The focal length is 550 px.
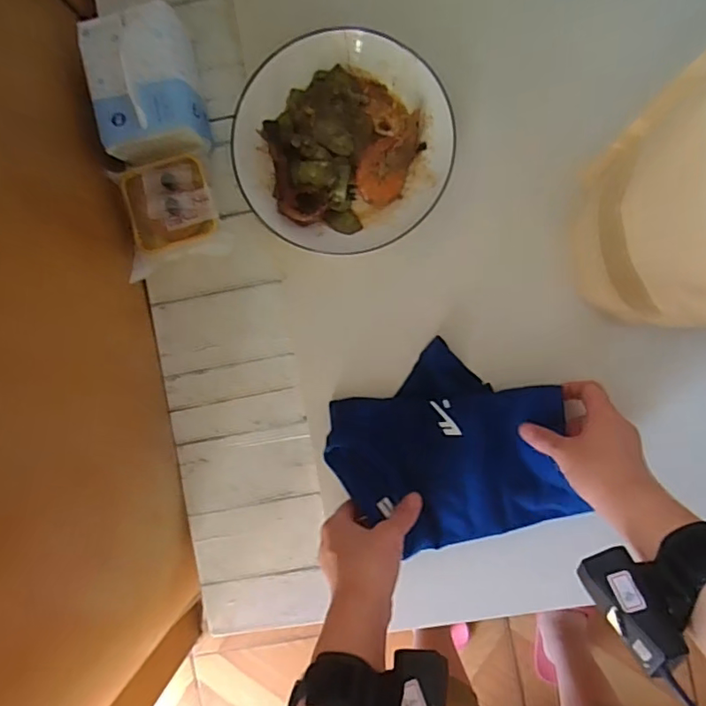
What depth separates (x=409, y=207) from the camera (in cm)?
52.6

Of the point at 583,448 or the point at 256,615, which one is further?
the point at 256,615

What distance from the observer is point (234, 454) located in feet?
1.829

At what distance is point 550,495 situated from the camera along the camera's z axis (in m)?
0.512

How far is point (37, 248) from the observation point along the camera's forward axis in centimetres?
41.9

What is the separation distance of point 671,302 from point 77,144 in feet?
1.684

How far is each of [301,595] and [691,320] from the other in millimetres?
448

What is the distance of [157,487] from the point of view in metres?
0.525

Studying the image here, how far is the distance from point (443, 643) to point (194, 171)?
771 millimetres

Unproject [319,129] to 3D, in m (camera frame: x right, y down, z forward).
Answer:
(-0.030, -0.204, 0.503)

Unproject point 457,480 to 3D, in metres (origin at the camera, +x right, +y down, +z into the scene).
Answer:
(0.100, 0.122, 0.524)

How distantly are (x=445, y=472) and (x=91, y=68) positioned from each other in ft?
1.655

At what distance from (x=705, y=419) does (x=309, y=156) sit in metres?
0.502

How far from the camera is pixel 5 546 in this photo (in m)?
0.347

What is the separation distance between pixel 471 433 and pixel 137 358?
0.322m

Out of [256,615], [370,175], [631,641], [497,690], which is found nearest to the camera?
[631,641]

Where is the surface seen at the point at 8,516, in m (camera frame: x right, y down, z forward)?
(-0.219, 0.104, 0.349)

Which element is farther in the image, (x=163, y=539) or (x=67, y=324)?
(x=163, y=539)

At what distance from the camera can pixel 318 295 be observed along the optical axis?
54.4 cm

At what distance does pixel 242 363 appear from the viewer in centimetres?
56.2

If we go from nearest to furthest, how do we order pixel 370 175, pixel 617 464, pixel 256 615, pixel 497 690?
pixel 617 464, pixel 370 175, pixel 256 615, pixel 497 690

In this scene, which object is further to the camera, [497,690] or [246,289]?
[497,690]

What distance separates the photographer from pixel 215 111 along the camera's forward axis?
0.574 metres
